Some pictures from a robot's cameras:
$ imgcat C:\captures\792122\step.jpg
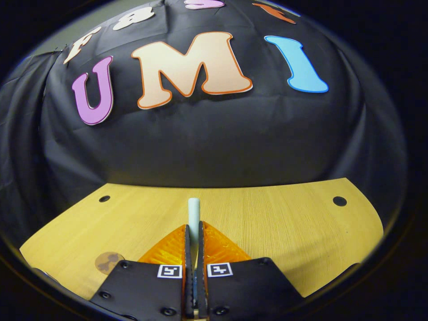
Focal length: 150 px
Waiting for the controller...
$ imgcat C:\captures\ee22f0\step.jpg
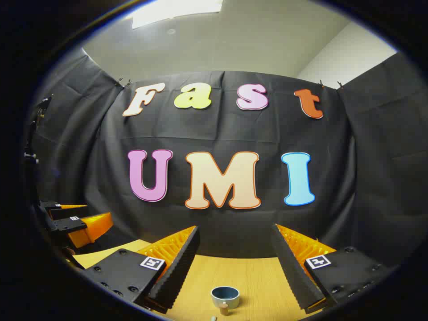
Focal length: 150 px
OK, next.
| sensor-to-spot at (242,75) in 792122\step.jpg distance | 352 millimeters. |
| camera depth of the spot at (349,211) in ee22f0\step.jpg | 488 millimeters. |
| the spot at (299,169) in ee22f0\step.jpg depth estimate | 627 millimeters. |
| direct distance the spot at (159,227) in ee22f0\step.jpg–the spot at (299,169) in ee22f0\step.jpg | 842 millimeters. |
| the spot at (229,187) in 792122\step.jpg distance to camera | 508 millimeters. |
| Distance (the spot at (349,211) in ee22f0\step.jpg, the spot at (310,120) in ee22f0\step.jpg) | 686 millimeters. |
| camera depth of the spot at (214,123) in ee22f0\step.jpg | 770 millimeters. |
